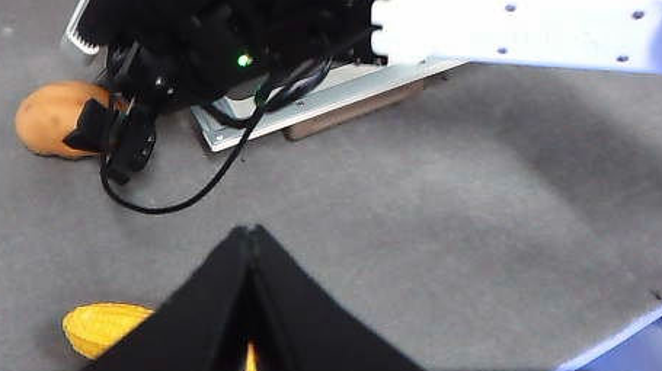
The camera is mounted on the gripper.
Approach-axis distance from fingertips to the yellow corn cob @ (96, 325), please. -> 25.8 centimetres.
What lateral and vertical jog brings the TCP onto the line toward the yellow corn cob @ (96, 325)? -> Left by 10.1 centimetres and down by 21.4 centimetres.
